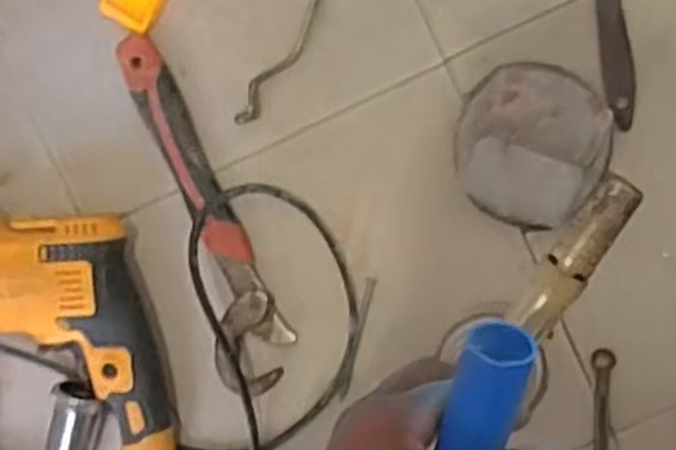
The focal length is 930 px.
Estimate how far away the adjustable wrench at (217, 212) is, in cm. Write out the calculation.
Edges: (122, 38), (265, 344)
Real size across the line of sight ≈ 24.8 cm
Size in pixels = sqrt((265 - 122)^2 + (344 - 38)^2) = 338 px
Distance from the camera = focal length * real size / size in pixels = 930 * 24.8 / 338 = 68.2 cm
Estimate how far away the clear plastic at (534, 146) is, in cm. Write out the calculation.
Edges: (531, 61), (531, 230)
Real size across the line of sight ≈ 11.9 cm
Size in pixels = 230 - 61 = 169 px
Distance from the camera = focal length * real size / size in pixels = 930 * 11.9 / 169 = 65.5 cm
